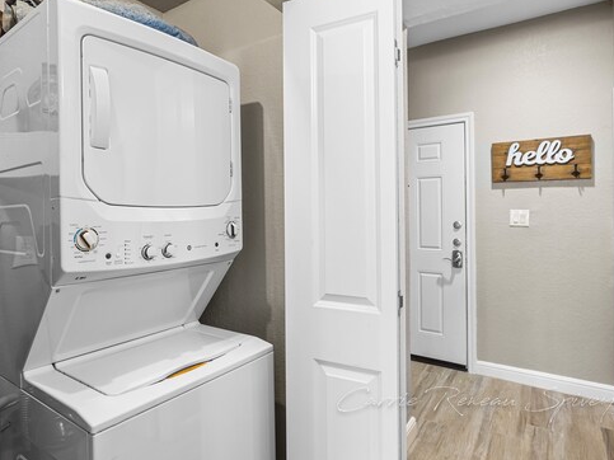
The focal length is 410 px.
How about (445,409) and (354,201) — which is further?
(445,409)

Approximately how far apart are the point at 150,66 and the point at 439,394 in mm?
2910

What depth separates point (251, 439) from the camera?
4.70ft

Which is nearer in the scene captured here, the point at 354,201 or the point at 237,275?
the point at 354,201

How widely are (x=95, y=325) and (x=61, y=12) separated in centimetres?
91

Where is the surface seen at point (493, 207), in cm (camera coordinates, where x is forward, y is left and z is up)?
(331, -145, 18)

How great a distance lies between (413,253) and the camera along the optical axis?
3645mm

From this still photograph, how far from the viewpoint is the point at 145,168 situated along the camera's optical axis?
1.18m

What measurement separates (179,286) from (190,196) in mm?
348

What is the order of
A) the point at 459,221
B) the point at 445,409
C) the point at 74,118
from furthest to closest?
the point at 459,221 → the point at 445,409 → the point at 74,118

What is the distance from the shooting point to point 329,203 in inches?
57.6

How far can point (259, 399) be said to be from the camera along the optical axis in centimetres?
148

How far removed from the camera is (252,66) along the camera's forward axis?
174cm

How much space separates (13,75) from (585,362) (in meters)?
3.68

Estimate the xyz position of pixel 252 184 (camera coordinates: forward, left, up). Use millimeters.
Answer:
(1786, 245, 201)

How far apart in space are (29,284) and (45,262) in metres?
0.15

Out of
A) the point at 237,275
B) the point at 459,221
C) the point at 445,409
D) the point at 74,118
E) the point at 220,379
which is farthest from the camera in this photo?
the point at 459,221

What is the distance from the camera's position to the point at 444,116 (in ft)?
11.3

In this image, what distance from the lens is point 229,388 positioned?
4.42ft

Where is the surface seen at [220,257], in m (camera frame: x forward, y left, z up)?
(1.46, 0.32, -0.10)

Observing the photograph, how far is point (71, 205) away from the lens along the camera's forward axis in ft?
3.27

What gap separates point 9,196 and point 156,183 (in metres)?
0.46

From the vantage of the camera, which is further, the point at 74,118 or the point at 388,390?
the point at 388,390
